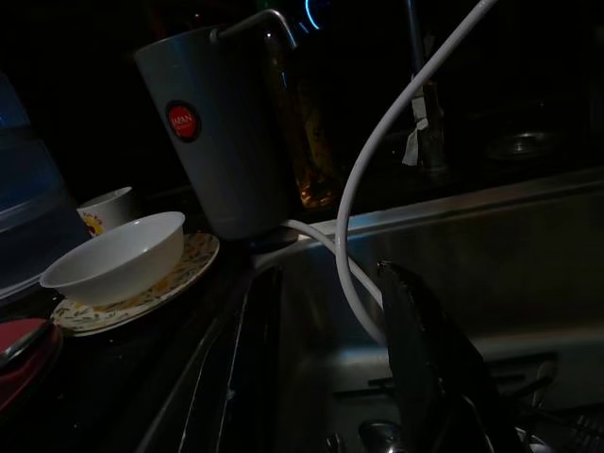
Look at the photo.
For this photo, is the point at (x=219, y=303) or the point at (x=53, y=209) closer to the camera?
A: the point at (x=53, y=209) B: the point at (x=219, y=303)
B
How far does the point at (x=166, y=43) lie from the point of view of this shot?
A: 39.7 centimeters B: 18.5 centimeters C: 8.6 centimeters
A
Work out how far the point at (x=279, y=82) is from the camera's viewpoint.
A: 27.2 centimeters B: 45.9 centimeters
B
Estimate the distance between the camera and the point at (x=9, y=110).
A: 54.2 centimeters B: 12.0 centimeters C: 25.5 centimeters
A
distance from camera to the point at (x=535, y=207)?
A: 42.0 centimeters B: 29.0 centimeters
A
